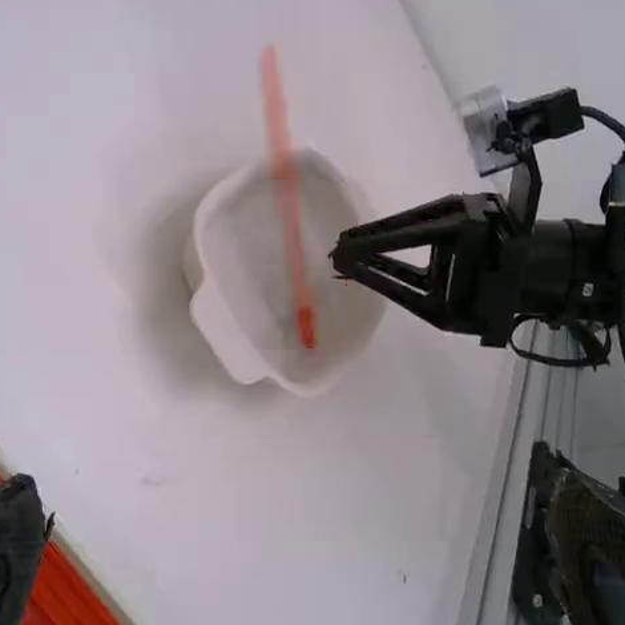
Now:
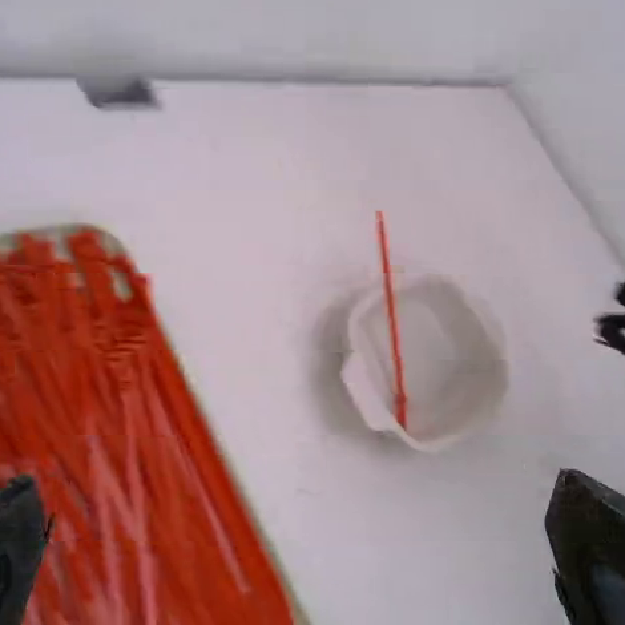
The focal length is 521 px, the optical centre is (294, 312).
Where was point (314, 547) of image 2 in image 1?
[173, 553]
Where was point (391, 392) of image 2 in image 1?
[259, 318]
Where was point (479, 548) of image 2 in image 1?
[366, 485]
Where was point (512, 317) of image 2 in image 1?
[385, 206]
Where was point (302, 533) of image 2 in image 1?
[154, 541]
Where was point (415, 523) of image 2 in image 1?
[298, 478]
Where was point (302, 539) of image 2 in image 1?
[155, 548]
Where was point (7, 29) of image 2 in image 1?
out of view
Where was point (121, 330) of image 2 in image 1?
out of view
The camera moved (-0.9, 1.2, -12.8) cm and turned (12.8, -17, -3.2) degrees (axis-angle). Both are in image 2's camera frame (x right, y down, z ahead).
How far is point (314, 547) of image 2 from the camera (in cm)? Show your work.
Same point in image 1: (173, 553)
Lens distortion: small
Corrected for the turn = (173, 553) rotated by (-12.8, 17, 3.2) degrees = (306, 699)
Shift in y = 699 - 547 = 152 px
Pixels from centre = 699 - 312 = 387 px
Depth = (focal length * move down - pixels from centre * move ahead) / shift = (521 * 1.2 - 387 * (-12.8)) / 152 = (625.2 - (-4953.6)) / 152 = 5578.8 / 152 = 36.7 cm
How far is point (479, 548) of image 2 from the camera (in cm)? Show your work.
Same point in image 1: (366, 485)
Lens distortion: small
Corrected for the turn = (366, 485) rotated by (-12.8, 17, 3.2) degrees = (539, 663)
Shift in y = 663 - 548 = 115 px
Pixels from centre = 663 - 312 = 351 px
Depth = (focal length * move down - pixels from centre * move ahead) / shift = (521 * 1.2 - 351 * (-12.8)) / 115 = (625.2 - (-4492.8)) / 115 = 5118 / 115 = 44.5 cm
